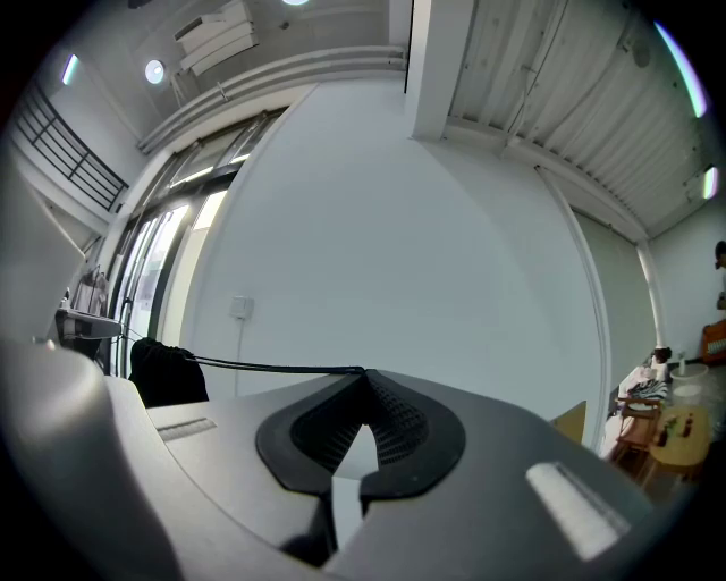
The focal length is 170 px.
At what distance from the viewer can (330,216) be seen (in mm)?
732

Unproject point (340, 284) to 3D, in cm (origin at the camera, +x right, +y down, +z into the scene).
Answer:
(-7.9, 0.0, 63.3)

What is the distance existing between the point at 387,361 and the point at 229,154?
115.11 inches

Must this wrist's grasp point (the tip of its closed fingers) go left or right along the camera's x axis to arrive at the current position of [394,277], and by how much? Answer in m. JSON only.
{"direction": "right", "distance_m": 0.127}

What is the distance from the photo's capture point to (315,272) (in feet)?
2.140

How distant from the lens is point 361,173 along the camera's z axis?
814 millimetres

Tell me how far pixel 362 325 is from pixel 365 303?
78 millimetres

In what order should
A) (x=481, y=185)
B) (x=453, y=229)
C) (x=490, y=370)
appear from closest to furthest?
(x=490, y=370)
(x=453, y=229)
(x=481, y=185)

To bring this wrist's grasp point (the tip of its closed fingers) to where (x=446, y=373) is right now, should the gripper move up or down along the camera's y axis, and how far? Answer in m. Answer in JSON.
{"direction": "down", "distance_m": 0.257}

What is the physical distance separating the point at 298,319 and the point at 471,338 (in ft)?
2.091

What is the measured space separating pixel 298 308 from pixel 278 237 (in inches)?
13.70

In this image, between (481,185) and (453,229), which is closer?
(453,229)

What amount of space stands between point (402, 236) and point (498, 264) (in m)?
0.448

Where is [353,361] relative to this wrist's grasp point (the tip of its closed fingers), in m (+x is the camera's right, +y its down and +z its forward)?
(-0.022, 0.207, 0.439)

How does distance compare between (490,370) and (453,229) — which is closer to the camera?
(490,370)

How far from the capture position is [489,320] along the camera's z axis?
561 mm

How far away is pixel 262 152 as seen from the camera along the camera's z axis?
0.974 m

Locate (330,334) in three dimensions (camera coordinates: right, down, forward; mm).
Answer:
(-110, 175, 578)

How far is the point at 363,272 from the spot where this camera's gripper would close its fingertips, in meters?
0.543

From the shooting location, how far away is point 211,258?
2.300 ft

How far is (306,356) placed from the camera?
1.826 ft

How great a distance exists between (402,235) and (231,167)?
201.9 cm

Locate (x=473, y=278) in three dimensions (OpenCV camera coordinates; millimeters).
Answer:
(447, -23, 614)

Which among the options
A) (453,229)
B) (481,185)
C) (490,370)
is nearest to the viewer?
(490,370)

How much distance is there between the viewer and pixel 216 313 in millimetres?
621

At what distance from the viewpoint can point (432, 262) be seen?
0.642 metres
